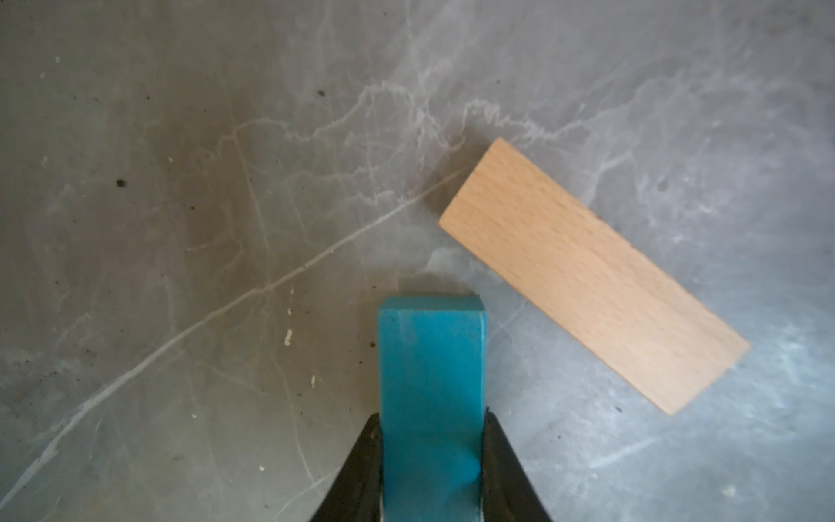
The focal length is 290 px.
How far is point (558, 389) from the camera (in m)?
0.095
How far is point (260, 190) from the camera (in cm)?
10.0
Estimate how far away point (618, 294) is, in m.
0.074
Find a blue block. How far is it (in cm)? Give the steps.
Position in the image: (430, 341)
Opposite edges: (380, 408), (484, 408)
Apparent size = 484 - 380 = 104 px
Actual size: about 2.9 cm
Depth = focal length * actual size / apparent size = 290 * 2.9 / 104 = 8.1 cm
